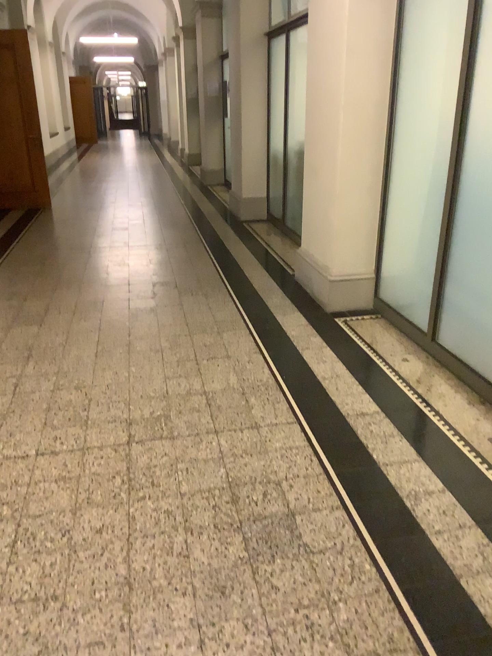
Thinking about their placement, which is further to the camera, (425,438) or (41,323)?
(41,323)

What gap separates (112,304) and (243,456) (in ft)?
7.19

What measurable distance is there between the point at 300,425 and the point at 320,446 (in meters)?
0.20

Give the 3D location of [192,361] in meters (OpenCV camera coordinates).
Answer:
(-0.33, 0.21, 3.29)

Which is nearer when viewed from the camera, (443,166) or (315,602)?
(315,602)

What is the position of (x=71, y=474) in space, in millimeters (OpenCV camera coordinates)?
(-741, 626, 2307)

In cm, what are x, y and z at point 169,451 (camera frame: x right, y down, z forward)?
(-35, 56, 246)

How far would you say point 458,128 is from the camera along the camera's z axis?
2881mm

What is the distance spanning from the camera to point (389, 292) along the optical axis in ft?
12.7

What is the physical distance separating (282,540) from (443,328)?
71.8 inches

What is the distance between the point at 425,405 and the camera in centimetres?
280

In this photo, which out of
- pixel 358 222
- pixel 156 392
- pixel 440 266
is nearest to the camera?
pixel 156 392

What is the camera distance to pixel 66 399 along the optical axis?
9.47 feet

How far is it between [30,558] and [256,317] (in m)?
2.39

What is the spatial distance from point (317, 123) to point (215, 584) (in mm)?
2979

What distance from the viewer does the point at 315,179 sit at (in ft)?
12.8

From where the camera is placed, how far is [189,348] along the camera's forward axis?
11.4 ft

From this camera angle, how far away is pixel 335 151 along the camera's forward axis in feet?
12.1

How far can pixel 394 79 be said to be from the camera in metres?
3.58

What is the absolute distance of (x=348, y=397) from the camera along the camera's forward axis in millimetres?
2893

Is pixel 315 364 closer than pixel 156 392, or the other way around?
pixel 156 392

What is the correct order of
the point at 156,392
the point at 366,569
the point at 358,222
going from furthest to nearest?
the point at 358,222 → the point at 156,392 → the point at 366,569

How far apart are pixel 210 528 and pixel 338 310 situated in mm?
2333
